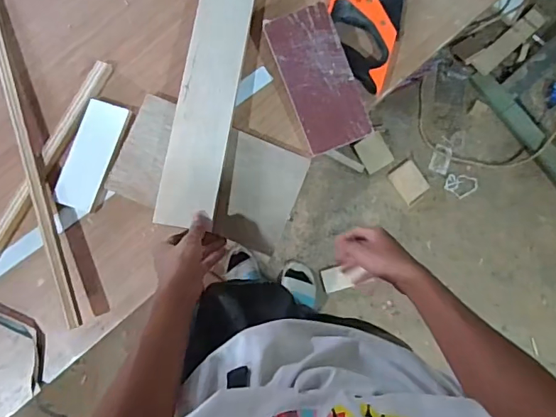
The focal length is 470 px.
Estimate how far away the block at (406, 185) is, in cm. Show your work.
Endpoints: (397, 166), (420, 197)
Physical size ~ 12.1 cm
Apparent size = sqrt((420 - 397)**2 + (197 - 166)**2) = 39 px
Depth = focal length * physical size / apparent size = 470 * 12.1 / 39 = 145.8 cm
